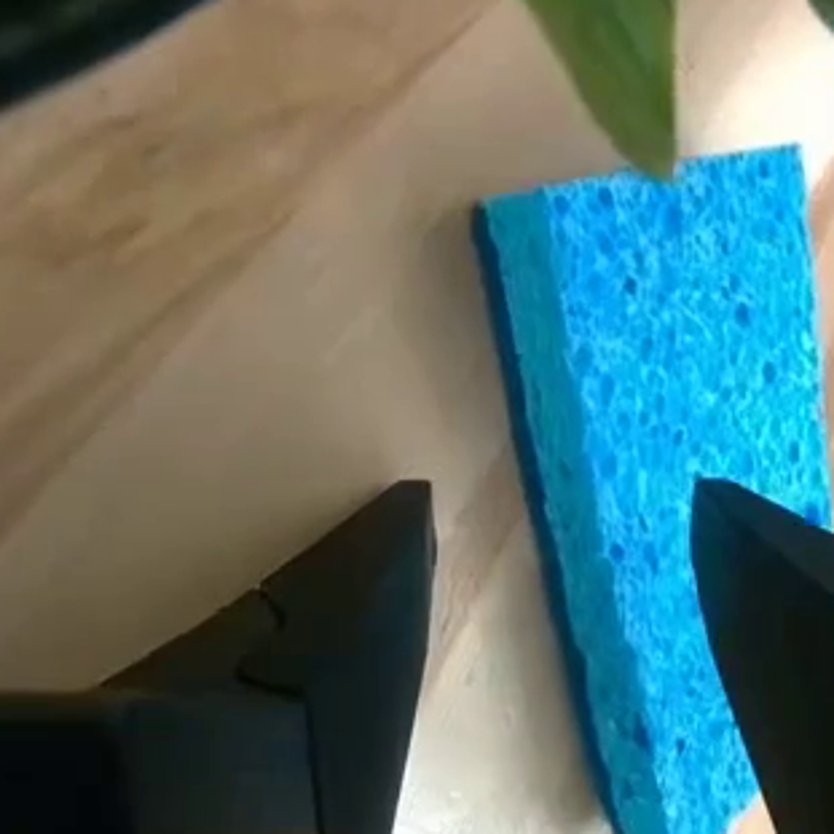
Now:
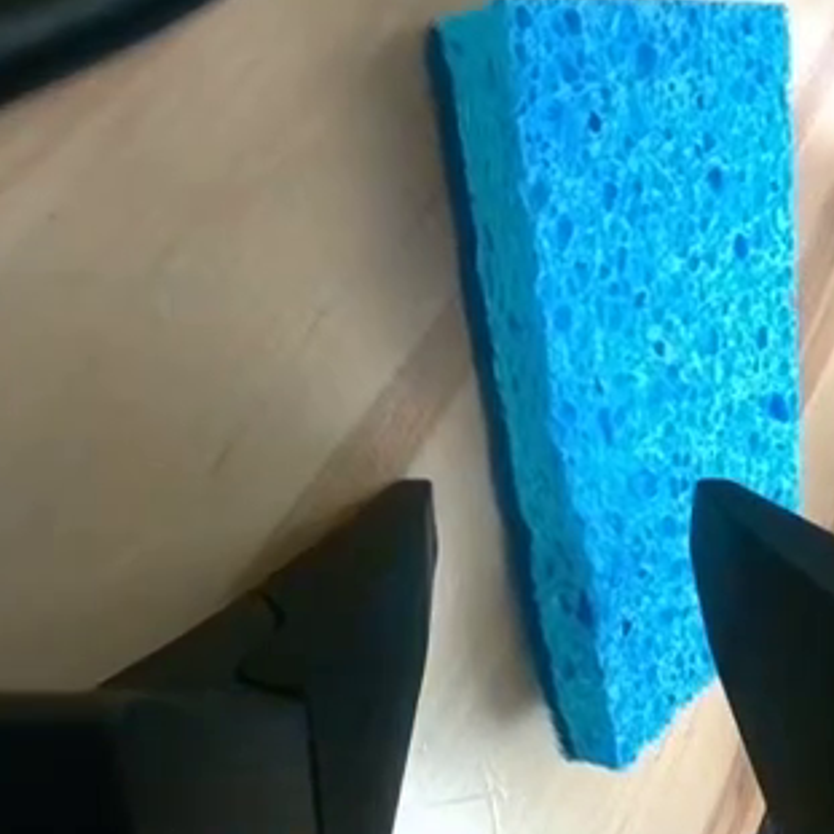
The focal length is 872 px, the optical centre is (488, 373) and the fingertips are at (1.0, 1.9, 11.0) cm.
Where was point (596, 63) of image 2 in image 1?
[628, 231]
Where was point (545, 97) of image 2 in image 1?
[585, 272]
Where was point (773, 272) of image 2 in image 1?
[801, 390]
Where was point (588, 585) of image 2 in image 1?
[642, 709]
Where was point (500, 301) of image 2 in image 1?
[549, 449]
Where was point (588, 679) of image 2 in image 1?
[646, 799]
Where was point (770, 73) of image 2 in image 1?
[788, 208]
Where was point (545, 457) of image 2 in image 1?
[596, 591]
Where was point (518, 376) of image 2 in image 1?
[569, 518]
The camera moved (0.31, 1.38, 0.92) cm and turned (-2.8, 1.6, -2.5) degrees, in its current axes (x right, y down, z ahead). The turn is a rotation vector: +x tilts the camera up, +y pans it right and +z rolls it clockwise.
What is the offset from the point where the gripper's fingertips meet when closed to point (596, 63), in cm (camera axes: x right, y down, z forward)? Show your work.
Match in image 1: (628, 231)
Lens distortion: small
Corrected for the turn = (628, 231) rotated by (2.8, -1.6, 2.5) degrees = (611, 193)
Parallax in y = 193 - 63 = 130 px
Pixels from centre = 193 - 373 = -180 px
Depth = (focal length * move down - pixels from centre * move ahead) / parallax = (872 * 1.38 - (-180) * 0.92) / 130 = (1203.36 - (-165.6)) / 130 = 1368.96 / 130 = 10.5 cm
Right of the camera = (x - centre x) * depth / focal length = (596 - 488) * 10.5 / 872 = 1.3 cm
Down from the camera = (y - centre y) * depth / focal length = (63 - 373) * 10.5 / 872 = -3.7 cm
From the fingertips = (right, down, depth) - fingertips = (1.3, -3.7, 10.5) - (1.0, 1.9, 11.0) = (0.3, -5.6, -0.5) cm
If I closed now, would that point be between the fingertips? no
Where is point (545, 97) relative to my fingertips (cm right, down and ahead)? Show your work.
Match in image 1: (585, 272)
Lens distortion: small
Corrected for the turn = (585, 272) rotated by (2.8, -1.6, 2.5) degrees = (566, 233)
Parallax in y = 233 - 97 = 136 px
Pixels from centre = 233 - 373 = -140 px
Depth = (focal length * move down - pixels from centre * move ahead) / parallax = (872 * 1.38 - (-140) * 0.92) / 136 = (1203.36 - (-128.8)) / 136 = 1332.16 / 136 = 9.8 cm
Right of the camera = (x - centre x) * depth / focal length = (545 - 488) * 9.8 / 872 = 0.6 cm
Down from the camera = (y - centre y) * depth / focal length = (97 - 373) * 9.8 / 872 = -3.1 cm
From the fingertips = (right, down, depth) - fingertips = (0.6, -3.1, 9.8) - (1.0, 1.9, 11.0) = (-0.4, -5.0, -1.2) cm
If I closed now, would that point be between the fingertips? no
